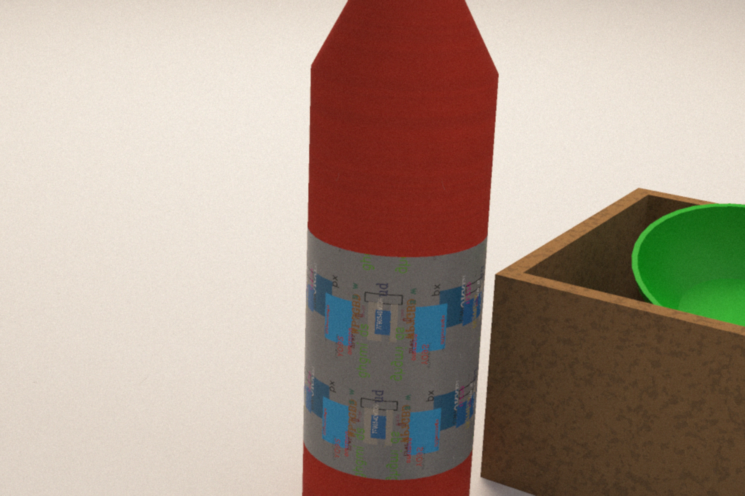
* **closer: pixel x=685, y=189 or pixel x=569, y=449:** pixel x=569, y=449
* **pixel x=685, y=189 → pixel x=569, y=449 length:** 25.1 inches
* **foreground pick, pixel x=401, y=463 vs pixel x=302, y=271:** pixel x=401, y=463
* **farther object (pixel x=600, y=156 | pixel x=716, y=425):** pixel x=600, y=156
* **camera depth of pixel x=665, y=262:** 28.7 inches
